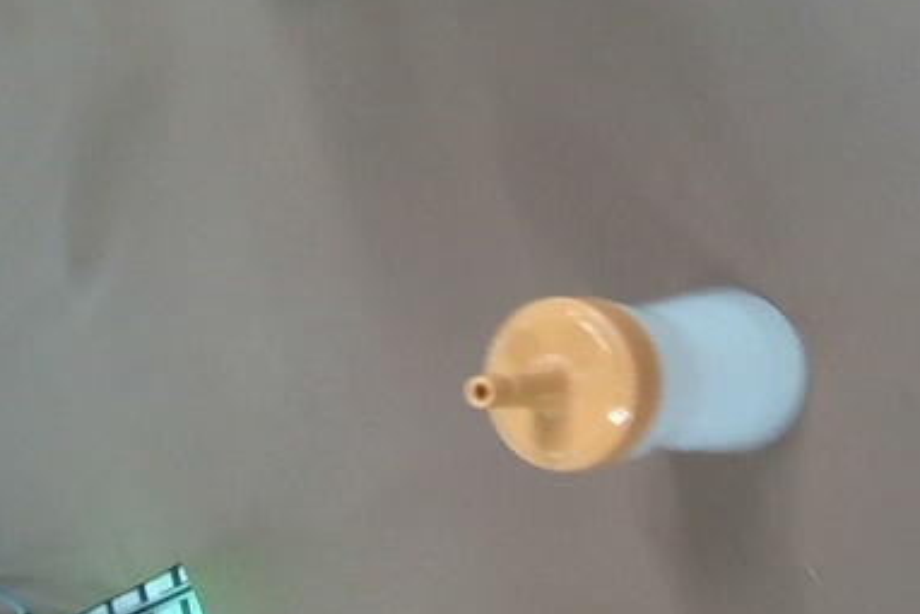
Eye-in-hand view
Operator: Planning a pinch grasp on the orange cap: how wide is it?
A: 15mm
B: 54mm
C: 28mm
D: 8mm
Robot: B: 54mm
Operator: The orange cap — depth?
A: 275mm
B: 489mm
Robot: A: 275mm
